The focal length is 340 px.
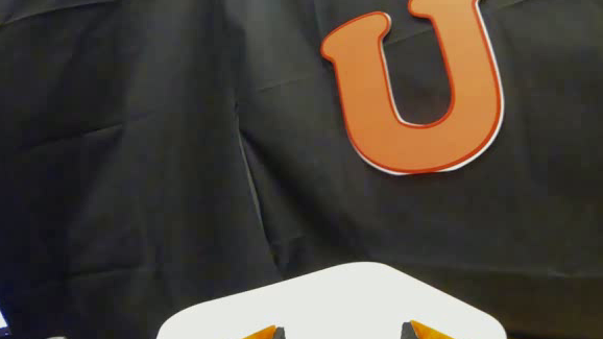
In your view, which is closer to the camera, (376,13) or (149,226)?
(376,13)

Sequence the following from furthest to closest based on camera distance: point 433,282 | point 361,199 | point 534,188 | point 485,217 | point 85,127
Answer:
1. point 85,127
2. point 361,199
3. point 433,282
4. point 485,217
5. point 534,188

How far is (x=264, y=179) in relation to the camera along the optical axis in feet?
2.297

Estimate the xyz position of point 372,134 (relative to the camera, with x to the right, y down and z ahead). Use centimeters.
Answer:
(10.6, -6.2, 49.0)

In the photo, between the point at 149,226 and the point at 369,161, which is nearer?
the point at 369,161

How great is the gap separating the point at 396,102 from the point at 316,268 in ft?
1.401

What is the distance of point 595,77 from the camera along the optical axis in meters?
0.231

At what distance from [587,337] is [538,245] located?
186 millimetres

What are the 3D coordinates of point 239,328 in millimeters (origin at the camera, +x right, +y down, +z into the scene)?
(-43, 113, 189)

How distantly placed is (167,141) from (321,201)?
1.187ft

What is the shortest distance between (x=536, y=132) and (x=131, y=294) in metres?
0.813

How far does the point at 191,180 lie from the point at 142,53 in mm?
357

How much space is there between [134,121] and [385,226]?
1.859 ft

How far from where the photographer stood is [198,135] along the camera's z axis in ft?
2.278

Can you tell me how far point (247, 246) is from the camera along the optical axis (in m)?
0.694

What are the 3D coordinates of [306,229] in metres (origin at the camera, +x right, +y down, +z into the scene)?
(0.008, 0.141, 0.678)

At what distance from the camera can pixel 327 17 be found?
549mm

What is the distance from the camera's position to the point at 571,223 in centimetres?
27.5

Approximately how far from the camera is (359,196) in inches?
20.63

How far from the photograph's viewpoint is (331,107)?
0.561 metres

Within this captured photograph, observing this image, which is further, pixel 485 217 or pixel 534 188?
pixel 485 217

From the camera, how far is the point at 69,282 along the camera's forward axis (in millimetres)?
596

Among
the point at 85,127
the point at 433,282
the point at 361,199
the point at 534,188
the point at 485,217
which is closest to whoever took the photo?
the point at 534,188
